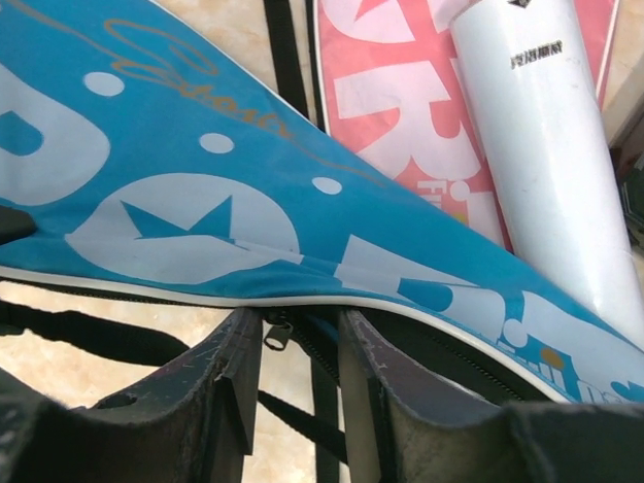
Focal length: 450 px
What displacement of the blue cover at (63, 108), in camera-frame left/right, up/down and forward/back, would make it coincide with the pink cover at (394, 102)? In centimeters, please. 17.2cm to the right; 2.9cm up; 8.1cm forward.
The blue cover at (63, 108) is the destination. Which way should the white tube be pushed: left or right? Left.
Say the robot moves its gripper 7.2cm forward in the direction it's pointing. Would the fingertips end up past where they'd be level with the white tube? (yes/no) No.
